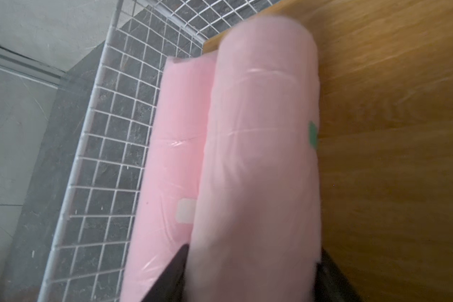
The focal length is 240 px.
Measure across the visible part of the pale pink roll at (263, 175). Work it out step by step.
True size: about 4.4 cm
Opposite edges: (202, 172), (318, 179)
Size in the image = sqrt((318 - 202)^2 + (179 - 172)^2) = 116 px
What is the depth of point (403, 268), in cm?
8.8
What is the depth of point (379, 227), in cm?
9.6
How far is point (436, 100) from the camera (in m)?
0.10
